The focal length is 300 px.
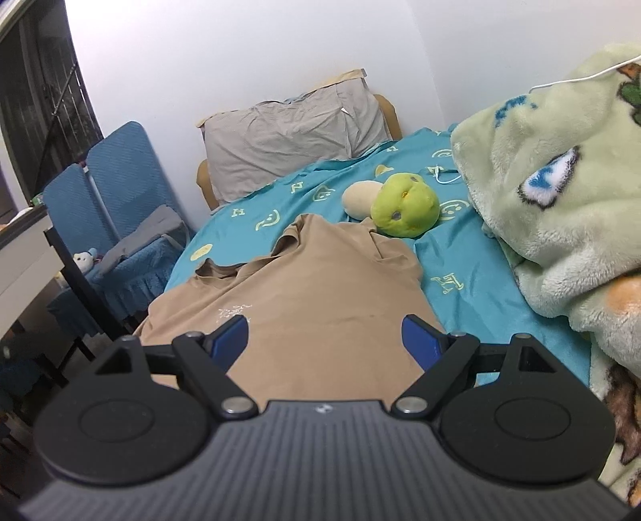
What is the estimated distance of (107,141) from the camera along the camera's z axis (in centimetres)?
108.3

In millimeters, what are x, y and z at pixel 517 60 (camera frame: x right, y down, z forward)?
(553, -540, 584)

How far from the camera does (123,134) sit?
1097mm

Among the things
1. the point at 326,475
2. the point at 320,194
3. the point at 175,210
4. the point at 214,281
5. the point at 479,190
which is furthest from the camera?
the point at 175,210

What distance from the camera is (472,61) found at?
0.792 m

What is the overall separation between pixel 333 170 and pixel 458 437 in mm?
917

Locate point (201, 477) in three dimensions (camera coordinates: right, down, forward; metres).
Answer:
(-0.020, 0.037, 0.034)

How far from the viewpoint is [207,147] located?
40.75 inches

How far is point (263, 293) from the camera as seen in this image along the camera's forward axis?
1.478 ft

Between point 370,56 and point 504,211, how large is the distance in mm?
1116

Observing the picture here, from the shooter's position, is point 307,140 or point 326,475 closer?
point 326,475

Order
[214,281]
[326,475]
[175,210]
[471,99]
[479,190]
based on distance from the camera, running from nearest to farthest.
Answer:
[326,475] → [479,190] → [214,281] → [471,99] → [175,210]

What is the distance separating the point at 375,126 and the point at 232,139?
20.68 inches

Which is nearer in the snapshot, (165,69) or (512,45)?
(512,45)

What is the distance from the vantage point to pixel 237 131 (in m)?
1.001

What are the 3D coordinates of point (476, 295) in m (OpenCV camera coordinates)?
(0.196, 0.059, 0.343)

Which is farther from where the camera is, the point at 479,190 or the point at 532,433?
the point at 479,190

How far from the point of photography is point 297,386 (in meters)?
0.287

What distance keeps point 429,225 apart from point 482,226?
0.096m

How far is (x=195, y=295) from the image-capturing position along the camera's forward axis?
51.9 centimetres

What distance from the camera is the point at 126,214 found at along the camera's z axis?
47.98 inches

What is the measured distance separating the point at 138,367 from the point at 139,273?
1.109 m

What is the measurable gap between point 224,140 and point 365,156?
51.7 centimetres
